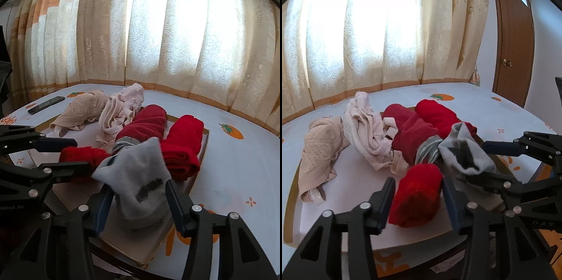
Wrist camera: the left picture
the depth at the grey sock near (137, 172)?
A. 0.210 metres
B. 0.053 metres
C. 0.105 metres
C
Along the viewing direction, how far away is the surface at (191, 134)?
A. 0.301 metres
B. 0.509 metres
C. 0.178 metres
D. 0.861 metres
C
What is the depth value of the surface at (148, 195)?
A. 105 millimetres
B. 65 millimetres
A
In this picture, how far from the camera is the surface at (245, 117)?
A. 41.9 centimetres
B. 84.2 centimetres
A
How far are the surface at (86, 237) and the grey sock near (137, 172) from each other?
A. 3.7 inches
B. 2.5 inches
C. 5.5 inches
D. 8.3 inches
B
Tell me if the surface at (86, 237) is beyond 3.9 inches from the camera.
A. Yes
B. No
B
